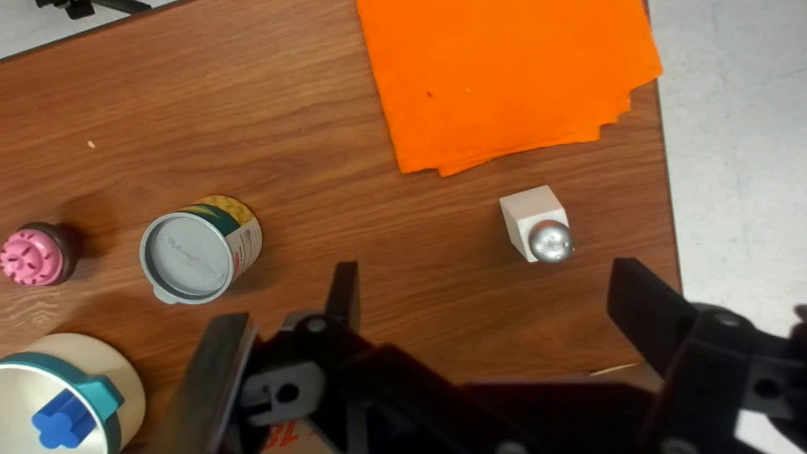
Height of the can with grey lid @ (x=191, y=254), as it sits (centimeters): 5.8
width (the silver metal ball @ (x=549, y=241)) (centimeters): 2.6
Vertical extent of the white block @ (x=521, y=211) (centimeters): 5.3
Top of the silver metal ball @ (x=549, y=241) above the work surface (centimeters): 6.8
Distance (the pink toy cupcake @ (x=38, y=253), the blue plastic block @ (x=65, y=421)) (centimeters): 14.5
